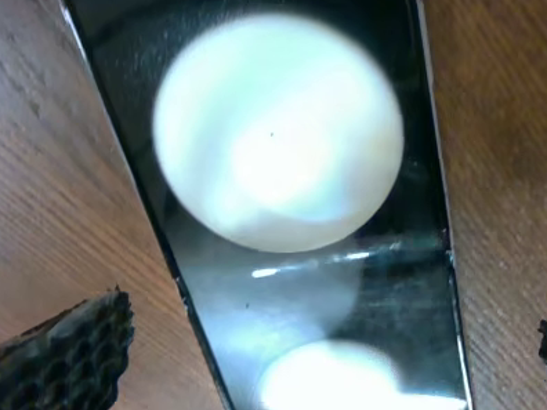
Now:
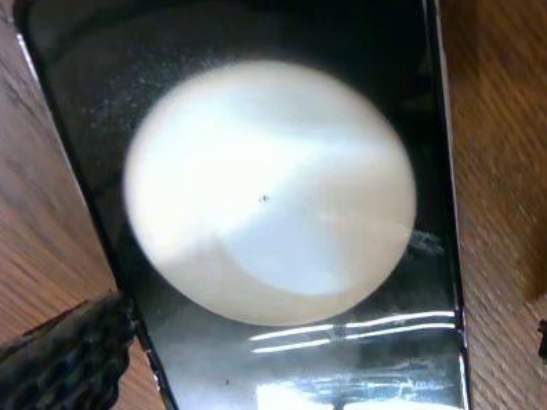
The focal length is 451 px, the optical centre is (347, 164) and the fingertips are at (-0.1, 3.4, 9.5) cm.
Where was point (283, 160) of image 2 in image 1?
[287, 99]
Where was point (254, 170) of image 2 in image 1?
[263, 106]
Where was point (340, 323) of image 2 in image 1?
[343, 248]
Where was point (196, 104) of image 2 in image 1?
[212, 53]
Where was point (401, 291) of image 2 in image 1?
[395, 216]
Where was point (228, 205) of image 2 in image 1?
[241, 139]
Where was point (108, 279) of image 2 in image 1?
[140, 209]
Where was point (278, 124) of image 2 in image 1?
[283, 69]
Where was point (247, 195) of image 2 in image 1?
[257, 130]
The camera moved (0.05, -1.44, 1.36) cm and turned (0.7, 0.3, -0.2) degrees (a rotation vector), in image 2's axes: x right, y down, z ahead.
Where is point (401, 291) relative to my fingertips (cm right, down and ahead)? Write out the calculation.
In image 1: (395, 216)
Lens distortion: small
Without the rotation = (395, 216) rotated by (-0.7, -0.3, 0.2) degrees = (392, 222)
Shift in y = 222 - 291 = -69 px
Pixels from centre = 222 - 164 = 58 px
Depth = (focal length * move down - pixels from centre * move ahead) / shift = (451 * (-1.44) - 58 * 1.36) / (-69) = (-649.44 - 78.88) / (-69) = -728.32 / (-69) = 10.6 cm
Right of the camera = (x - centre x) * depth / focal length = (401 - 347) * 10.6 / 451 = 1.3 cm
Down from the camera = (y - centre y) * depth / focal length = (291 - 164) * 10.6 / 451 = 3.0 cm
Offset = (right, down, depth) - fingertips = (1.3, 3.0, 10.6) - (-0.1, 3.4, 9.5) = (1.4, -0.4, 1.1) cm
If I closed now, would that point be between the fingertips? maybe
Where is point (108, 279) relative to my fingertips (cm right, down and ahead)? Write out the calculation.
In image 1: (140, 209)
Lens distortion: small
Without the rotation = (140, 209) rotated by (-0.7, -0.3, 0.2) degrees = (137, 214)
Shift in y = 214 - 279 = -65 px
Pixels from centre = 214 - 164 = 50 px
Depth = (focal length * move down - pixels from centre * move ahead) / shift = (451 * (-1.44) - 50 * 1.36) / (-65) = (-649.44 - 68) / (-65) = -717.44 / (-65) = 11.0 cm
Right of the camera = (x - centre x) * depth / focal length = (108 - 347) * 11.0 / 451 = -5.8 cm
Down from the camera = (y - centre y) * depth / focal length = (279 - 164) * 11.0 / 451 = 2.8 cm
Offset = (right, down, depth) - fingertips = (-5.8, 2.8, 11.0) - (-0.1, 3.4, 9.5) = (-5.7, -0.6, 1.5) cm
If I closed now, would that point be between the fingertips? no
